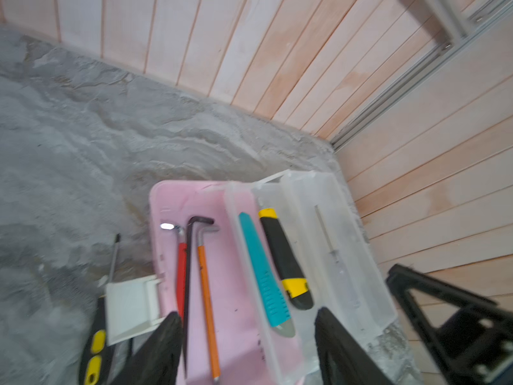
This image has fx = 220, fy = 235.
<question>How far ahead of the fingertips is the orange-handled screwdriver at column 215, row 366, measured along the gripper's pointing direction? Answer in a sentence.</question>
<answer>The approach-axis offset between the TCP and the orange-handled screwdriver at column 215, row 366 is 9.5cm.</answer>
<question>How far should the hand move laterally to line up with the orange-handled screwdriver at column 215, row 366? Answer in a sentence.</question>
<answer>The left-right offset of the orange-handled screwdriver at column 215, row 366 with respect to the end effector is 4.1cm left.</answer>
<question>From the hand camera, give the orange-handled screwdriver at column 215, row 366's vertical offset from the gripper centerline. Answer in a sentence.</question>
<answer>The vertical component of the orange-handled screwdriver at column 215, row 366's offset from the gripper axis, in the wrist image, is 21.4cm down.</answer>
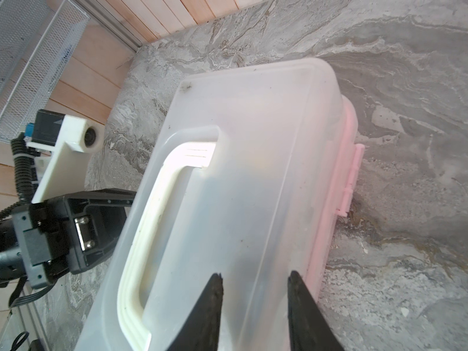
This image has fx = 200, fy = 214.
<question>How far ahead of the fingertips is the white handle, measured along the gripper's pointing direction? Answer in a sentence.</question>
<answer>The approach-axis offset between the TCP and the white handle is 6.9cm.</answer>
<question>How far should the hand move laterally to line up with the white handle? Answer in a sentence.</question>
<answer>The left-right offset of the white handle with respect to the end effector is 3.9cm left.</answer>
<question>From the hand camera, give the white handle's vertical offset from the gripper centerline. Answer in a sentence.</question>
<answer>The vertical component of the white handle's offset from the gripper axis, in the wrist image, is 3.5cm up.</answer>
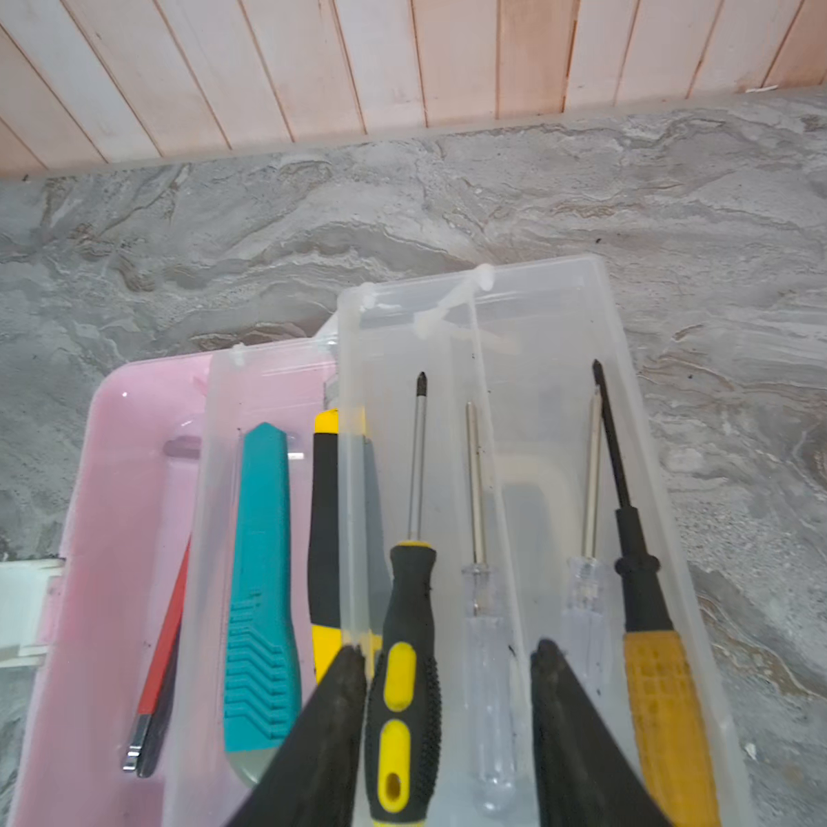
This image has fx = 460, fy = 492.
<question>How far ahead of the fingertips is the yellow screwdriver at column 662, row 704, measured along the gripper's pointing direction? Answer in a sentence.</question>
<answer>The approach-axis offset between the TCP and the yellow screwdriver at column 662, row 704 is 3.2cm.</answer>
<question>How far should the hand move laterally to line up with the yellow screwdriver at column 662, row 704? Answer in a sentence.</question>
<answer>The left-right offset of the yellow screwdriver at column 662, row 704 with respect to the end effector is 7.5cm right.</answer>
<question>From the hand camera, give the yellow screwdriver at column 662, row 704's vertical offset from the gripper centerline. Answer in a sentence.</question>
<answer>The vertical component of the yellow screwdriver at column 662, row 704's offset from the gripper axis, in the wrist image, is 6.3cm down.</answer>
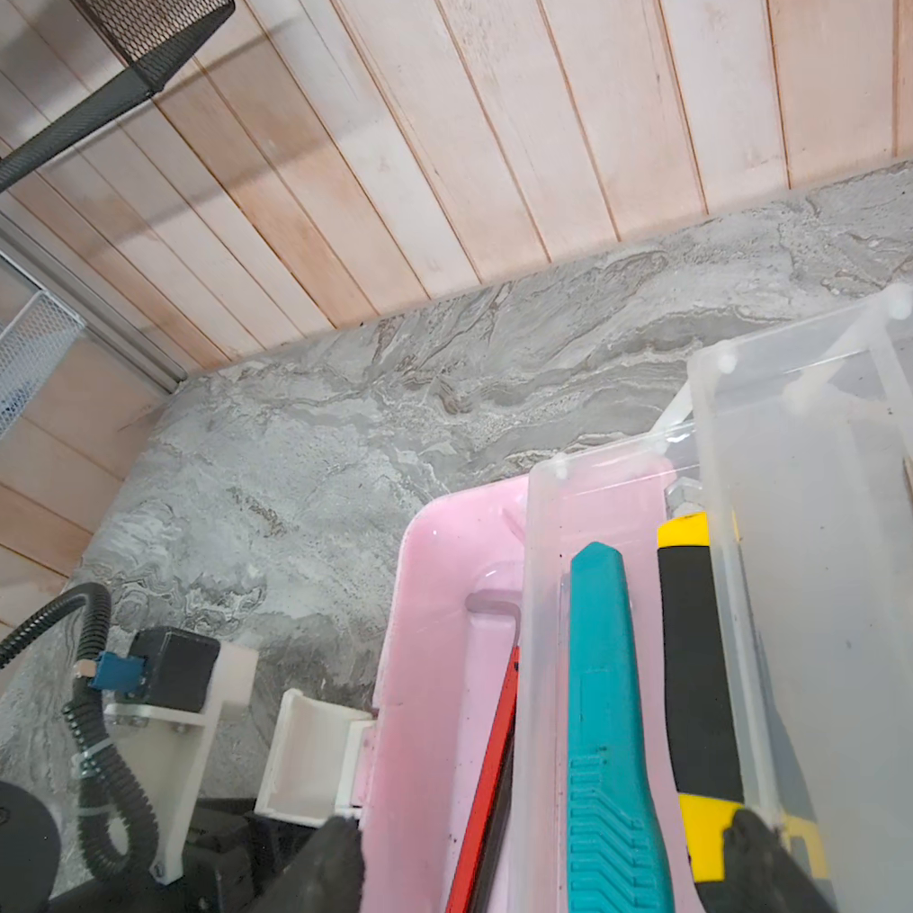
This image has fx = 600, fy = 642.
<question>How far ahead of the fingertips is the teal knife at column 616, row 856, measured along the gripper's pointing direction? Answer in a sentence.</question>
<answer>The approach-axis offset between the TCP and the teal knife is 6.2cm.</answer>
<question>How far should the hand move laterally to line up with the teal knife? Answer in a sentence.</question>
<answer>The left-right offset of the teal knife with respect to the end effector is 2.9cm right.</answer>
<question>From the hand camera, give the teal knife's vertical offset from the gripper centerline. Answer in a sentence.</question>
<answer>The vertical component of the teal knife's offset from the gripper axis, in the wrist image, is 9.3cm down.</answer>
